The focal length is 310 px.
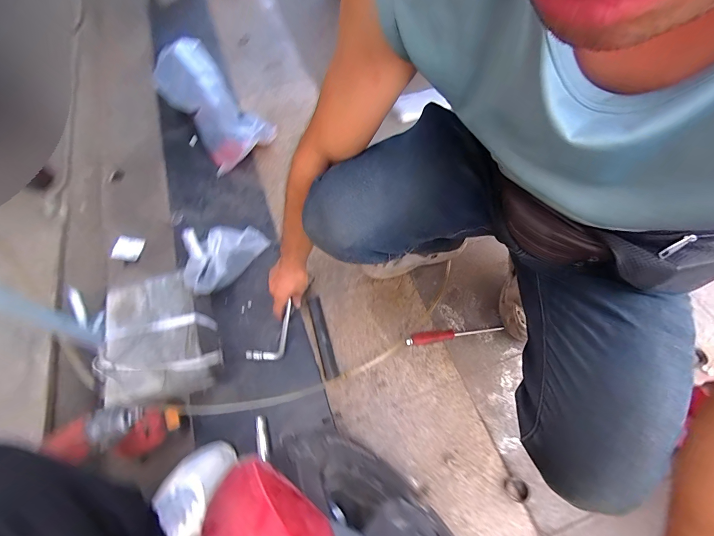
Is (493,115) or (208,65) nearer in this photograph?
(493,115)

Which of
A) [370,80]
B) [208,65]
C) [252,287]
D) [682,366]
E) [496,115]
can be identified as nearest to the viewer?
[496,115]

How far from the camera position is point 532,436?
0.421 m

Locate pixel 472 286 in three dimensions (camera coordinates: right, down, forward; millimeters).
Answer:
(296, 47, 803)

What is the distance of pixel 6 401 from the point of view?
22.10 inches

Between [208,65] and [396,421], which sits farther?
[208,65]

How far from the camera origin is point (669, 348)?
0.379 metres

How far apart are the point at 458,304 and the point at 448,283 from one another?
0.056 meters

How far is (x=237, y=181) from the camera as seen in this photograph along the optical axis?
1001mm

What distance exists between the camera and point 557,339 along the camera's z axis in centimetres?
43.1

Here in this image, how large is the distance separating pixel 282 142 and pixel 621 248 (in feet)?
3.249

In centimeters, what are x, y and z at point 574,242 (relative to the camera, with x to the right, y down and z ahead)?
(26.9, -3.1, 38.9)

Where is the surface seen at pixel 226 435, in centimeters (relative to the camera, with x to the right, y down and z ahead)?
(-29.1, 37.4, 70.1)

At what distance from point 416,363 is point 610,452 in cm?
40.2

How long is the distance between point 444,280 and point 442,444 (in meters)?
0.373

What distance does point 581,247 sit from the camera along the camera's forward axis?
0.387 m

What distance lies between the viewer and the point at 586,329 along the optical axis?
41.3 centimetres

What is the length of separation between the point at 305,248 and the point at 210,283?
22.8 cm

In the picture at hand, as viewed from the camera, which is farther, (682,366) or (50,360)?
(50,360)

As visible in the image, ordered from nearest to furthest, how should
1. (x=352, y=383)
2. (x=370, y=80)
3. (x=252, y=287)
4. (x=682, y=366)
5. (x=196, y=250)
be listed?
1. (x=370, y=80)
2. (x=682, y=366)
3. (x=196, y=250)
4. (x=352, y=383)
5. (x=252, y=287)

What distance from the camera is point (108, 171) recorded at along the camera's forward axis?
3.341 feet

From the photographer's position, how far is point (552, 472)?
39.4 centimetres

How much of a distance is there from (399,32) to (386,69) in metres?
0.056
